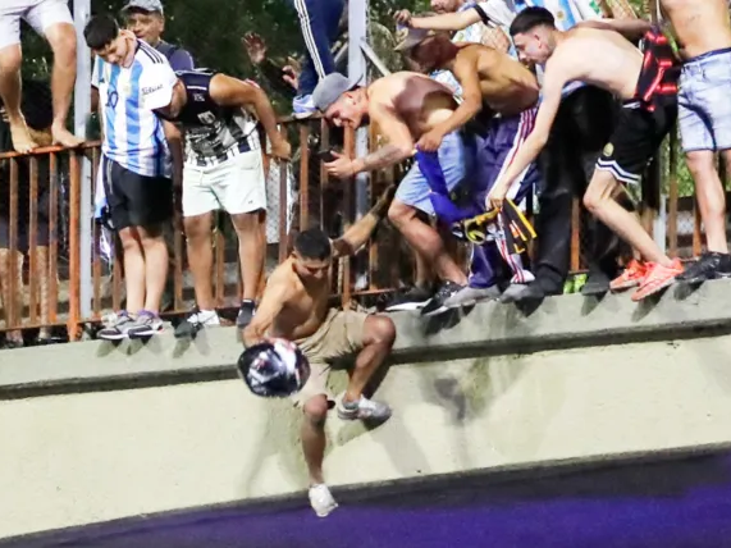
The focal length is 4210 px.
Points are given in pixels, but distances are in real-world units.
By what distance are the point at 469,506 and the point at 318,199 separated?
2.46 m

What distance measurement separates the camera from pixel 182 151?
67.6 ft

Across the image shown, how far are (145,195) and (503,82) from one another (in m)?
2.39

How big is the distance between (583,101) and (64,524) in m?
3.76

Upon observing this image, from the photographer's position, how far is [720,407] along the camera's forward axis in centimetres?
1790

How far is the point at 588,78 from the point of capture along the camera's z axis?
18307 millimetres

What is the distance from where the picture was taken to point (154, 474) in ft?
67.6

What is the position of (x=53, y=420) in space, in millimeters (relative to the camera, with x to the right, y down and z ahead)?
(-1571, 737, 21197)

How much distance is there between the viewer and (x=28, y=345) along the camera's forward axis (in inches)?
868

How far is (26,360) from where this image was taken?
21151mm

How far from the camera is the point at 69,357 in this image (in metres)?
20.9

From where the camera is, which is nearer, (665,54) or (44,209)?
(665,54)

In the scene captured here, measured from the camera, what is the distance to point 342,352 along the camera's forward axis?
1939 cm

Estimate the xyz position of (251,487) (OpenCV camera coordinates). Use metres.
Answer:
(-0.54, 1.02, 20.10)

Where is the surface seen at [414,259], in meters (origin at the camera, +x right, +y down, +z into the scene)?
(0.24, -0.07, 20.37)

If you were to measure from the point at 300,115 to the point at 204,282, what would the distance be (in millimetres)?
1071

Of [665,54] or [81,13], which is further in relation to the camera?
[81,13]

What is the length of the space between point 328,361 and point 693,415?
7.01ft

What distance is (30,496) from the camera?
21.2m

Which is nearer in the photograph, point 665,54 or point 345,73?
point 665,54

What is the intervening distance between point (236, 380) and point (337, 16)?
2336 millimetres
